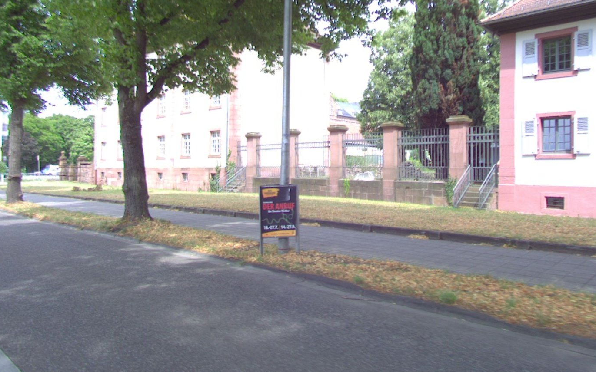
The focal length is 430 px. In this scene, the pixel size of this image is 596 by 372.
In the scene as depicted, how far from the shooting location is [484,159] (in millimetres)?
17357

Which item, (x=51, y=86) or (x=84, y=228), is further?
(x=51, y=86)

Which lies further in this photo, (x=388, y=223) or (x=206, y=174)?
(x=206, y=174)

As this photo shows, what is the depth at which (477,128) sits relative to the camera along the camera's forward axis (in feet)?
59.9

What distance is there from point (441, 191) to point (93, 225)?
13.3m

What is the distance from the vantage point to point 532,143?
51.8 ft

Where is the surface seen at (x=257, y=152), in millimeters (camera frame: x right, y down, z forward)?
(-2545, -2088, 27597)

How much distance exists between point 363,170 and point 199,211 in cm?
1164

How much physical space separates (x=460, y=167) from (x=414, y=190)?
7.73 feet

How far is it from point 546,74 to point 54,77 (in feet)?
71.7

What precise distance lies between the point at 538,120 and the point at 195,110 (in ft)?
77.1

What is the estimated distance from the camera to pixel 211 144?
101 feet

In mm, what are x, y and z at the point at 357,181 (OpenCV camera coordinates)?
(3007, -232, 21754)

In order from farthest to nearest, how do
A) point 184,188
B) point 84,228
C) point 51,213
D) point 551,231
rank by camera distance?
point 184,188
point 51,213
point 84,228
point 551,231

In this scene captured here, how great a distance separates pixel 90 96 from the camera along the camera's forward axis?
2385cm

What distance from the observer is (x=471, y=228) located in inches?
373

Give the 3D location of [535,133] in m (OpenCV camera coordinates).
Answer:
(8.93, -1.91, 15.69)

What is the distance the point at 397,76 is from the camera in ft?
126

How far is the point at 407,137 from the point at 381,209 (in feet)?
18.9

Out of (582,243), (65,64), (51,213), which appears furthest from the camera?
(65,64)

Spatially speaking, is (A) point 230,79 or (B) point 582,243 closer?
(B) point 582,243

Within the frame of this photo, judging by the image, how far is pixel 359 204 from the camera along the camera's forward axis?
17.5 meters

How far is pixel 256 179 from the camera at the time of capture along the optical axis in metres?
27.2
